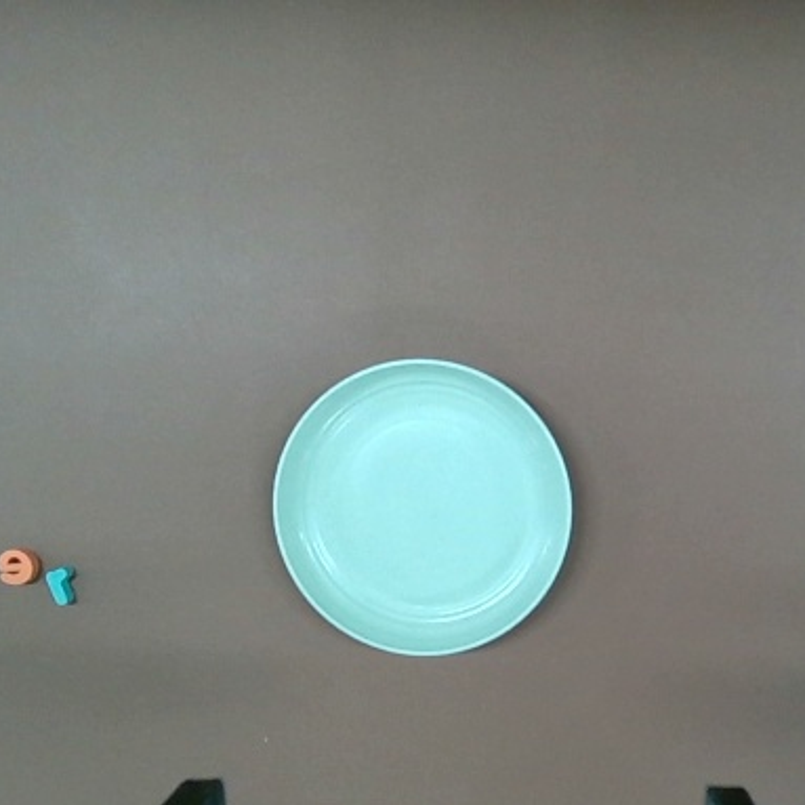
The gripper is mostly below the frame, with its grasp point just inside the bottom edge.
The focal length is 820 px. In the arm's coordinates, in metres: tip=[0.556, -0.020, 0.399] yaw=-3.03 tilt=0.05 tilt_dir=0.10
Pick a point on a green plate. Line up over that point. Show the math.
Green plate: pixel (421, 484)
Going straight down, the gripper lands at: (531, 529)
Gap right in the picture ≈ -0.075 m
Gap up in the picture ≈ 0.032 m
Picture right, in the arm's axes = (cos(yaw), sin(yaw)) = (cos(-3.03), sin(-3.03)) = (-0.994, -0.111)
Picture up, in the arm's axes = (-sin(yaw), cos(yaw)) = (0.111, -0.994)
Move = gap right × picture right + gap up × picture up = -0.075 × (-0.994, -0.111) + 0.032 × (0.111, -0.994) = (0.078, -0.023) m
Goal = tip + move = (0.556, -0.020) + (0.078, -0.023) = (0.634, -0.043) m
Distance to move = √(0.078² + (-0.023)²) = 0.081 m
Lined up to begin with (within 0.02 m)? 0.081 ≥ 0.02, so no
